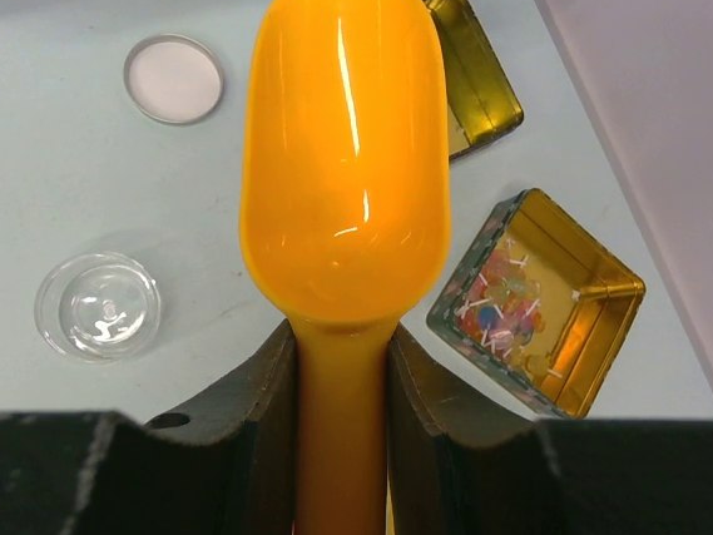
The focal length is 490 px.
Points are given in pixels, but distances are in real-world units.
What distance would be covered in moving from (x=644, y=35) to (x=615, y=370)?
1.183ft

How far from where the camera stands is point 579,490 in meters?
0.03

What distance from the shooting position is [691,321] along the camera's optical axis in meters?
0.59

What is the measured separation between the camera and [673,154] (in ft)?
1.78

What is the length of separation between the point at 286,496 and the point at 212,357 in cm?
34.2

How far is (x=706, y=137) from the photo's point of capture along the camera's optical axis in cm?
50.7

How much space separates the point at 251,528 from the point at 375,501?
0.06 meters

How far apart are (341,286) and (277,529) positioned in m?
0.06

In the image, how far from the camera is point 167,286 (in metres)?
0.42

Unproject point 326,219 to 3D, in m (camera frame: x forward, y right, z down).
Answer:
(0.127, -0.008, -0.012)

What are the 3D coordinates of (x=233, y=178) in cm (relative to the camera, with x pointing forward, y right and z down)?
(45.1, -11.4, -8.2)

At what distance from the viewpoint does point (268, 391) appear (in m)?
0.09

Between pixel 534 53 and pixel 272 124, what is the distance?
0.55m

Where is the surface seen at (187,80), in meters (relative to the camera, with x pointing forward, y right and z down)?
(0.449, -0.157, -0.173)

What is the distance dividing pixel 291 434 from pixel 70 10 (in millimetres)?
481

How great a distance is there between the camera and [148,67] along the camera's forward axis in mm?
440

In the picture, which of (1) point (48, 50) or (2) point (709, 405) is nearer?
(1) point (48, 50)

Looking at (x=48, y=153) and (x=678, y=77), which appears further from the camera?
(x=678, y=77)

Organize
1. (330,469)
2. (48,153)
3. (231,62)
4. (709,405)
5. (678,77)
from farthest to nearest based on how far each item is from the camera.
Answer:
(709,405) → (678,77) → (231,62) → (48,153) → (330,469)

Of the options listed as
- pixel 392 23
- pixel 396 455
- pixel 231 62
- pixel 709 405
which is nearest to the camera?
pixel 396 455

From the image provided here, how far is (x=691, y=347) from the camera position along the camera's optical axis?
587 mm

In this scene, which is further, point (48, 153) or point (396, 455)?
point (48, 153)

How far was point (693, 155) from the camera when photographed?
525 mm
